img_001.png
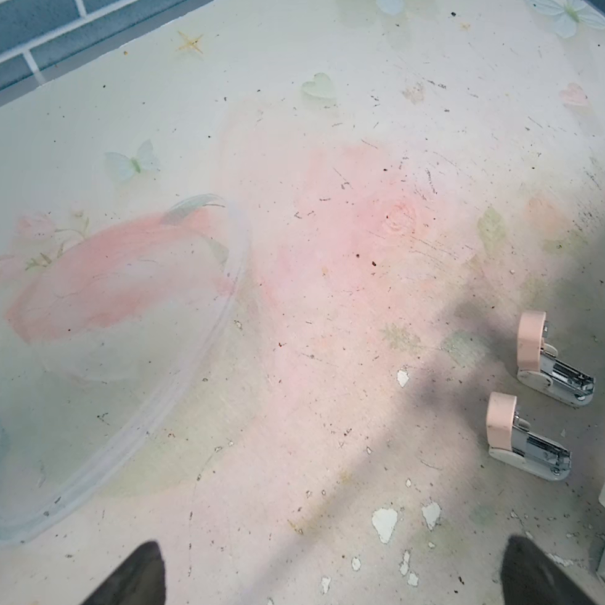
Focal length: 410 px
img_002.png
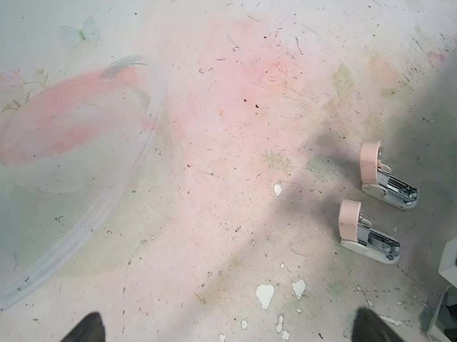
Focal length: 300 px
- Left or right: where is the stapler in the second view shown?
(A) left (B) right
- B
